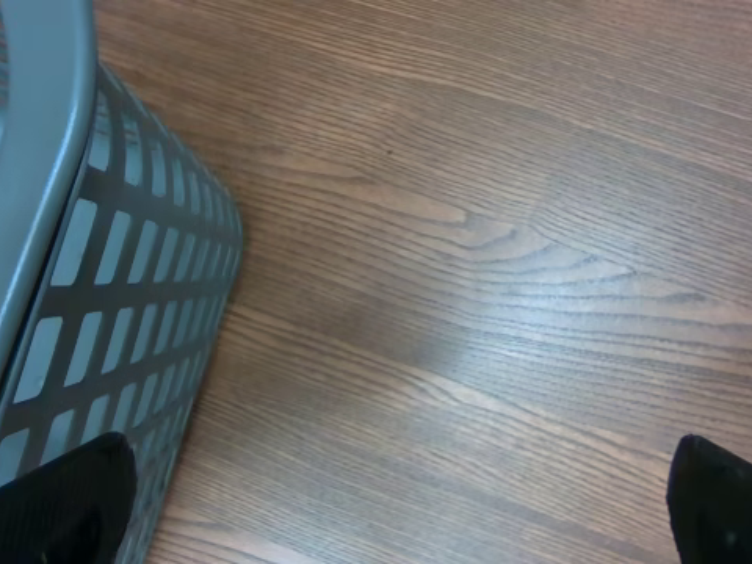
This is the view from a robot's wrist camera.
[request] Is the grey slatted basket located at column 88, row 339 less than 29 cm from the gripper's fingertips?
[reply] yes
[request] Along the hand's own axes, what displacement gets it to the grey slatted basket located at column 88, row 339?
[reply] left: 11.1 cm, down: 2.6 cm, forward: 8.5 cm
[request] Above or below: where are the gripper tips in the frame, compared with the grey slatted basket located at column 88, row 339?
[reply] below
